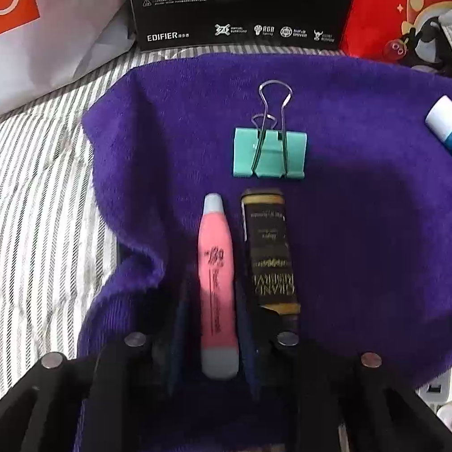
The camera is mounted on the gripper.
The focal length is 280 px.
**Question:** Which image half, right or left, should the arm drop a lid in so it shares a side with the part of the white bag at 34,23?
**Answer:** Left.

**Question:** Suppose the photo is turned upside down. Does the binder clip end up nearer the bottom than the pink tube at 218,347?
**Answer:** Yes.

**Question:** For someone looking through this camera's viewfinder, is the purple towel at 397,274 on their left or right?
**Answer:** Right.

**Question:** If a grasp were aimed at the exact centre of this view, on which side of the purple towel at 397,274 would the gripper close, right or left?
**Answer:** Left.

